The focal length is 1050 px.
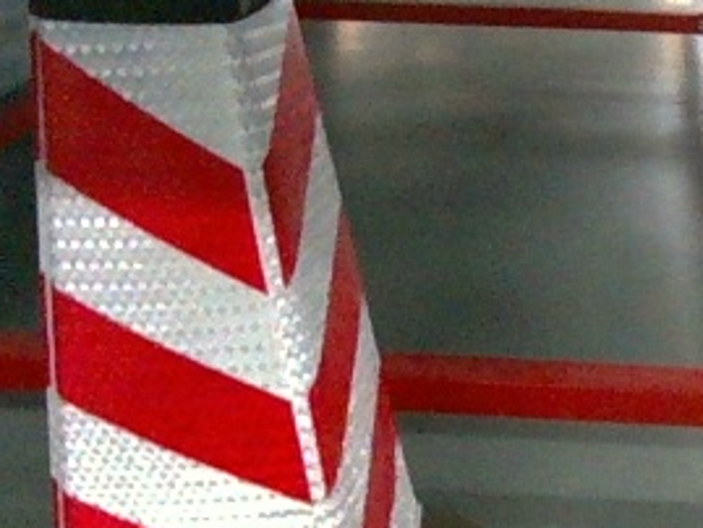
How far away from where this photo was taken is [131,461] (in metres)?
0.61

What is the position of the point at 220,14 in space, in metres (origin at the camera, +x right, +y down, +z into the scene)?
(-0.059, -0.117, 0.529)

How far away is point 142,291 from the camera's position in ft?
1.89

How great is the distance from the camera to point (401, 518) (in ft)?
2.42

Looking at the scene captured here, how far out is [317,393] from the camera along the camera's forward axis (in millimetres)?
598

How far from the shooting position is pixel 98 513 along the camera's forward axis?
0.63 metres

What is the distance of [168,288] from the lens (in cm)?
57.4

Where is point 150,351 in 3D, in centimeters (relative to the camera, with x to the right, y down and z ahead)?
(-10.4, 4.8, 58.8)

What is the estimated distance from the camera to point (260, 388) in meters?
0.58

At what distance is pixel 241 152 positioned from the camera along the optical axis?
545mm

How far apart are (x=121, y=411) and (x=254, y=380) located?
0.08 meters

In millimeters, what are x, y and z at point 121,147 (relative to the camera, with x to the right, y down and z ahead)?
(-109, -56, 553)

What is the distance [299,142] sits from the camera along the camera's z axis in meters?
0.60
